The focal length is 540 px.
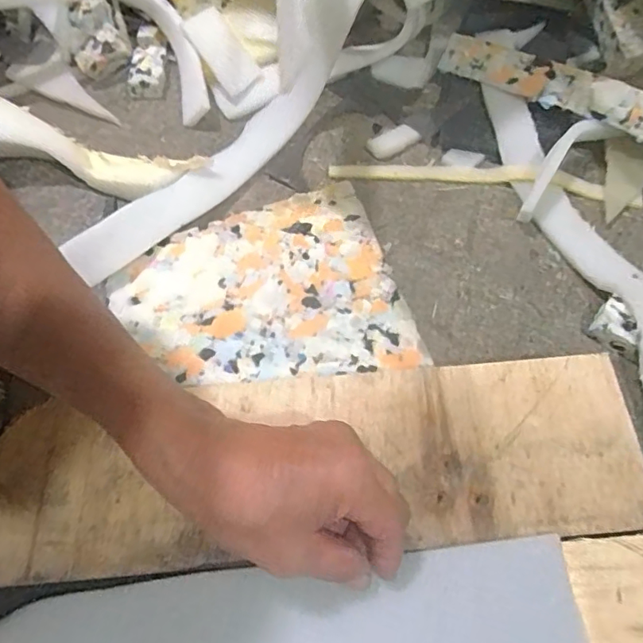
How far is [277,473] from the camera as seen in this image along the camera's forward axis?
26.3 centimetres

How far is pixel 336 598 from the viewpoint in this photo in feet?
1.01

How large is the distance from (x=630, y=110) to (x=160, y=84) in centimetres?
46.6

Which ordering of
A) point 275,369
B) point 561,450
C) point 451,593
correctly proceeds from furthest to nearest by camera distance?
point 275,369 → point 561,450 → point 451,593

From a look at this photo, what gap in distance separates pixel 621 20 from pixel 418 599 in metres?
0.54

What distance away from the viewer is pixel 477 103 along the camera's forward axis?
1.743ft

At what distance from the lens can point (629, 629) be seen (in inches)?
11.83

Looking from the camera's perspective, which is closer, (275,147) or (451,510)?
(451,510)

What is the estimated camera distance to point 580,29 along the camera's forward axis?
0.58 m

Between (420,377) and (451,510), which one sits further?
(420,377)

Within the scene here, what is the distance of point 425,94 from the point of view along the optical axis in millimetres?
557

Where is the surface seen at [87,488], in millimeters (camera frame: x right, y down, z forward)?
(-145, 103, 345)

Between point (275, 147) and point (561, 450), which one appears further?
point (275, 147)

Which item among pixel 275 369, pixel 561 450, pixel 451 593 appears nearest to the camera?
pixel 451 593

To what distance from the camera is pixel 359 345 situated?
410 millimetres

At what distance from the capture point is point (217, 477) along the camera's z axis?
0.26 m

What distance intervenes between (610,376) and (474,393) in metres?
0.09

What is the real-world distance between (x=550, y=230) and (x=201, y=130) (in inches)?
14.05

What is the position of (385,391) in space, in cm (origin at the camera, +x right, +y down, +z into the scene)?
(4.3, 4.6, 36.2)

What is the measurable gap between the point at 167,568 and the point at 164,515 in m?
0.03

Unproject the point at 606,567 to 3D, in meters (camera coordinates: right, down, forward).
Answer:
(0.162, 0.139, 0.313)

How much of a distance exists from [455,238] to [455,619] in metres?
0.30

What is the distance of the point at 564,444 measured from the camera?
1.123 feet
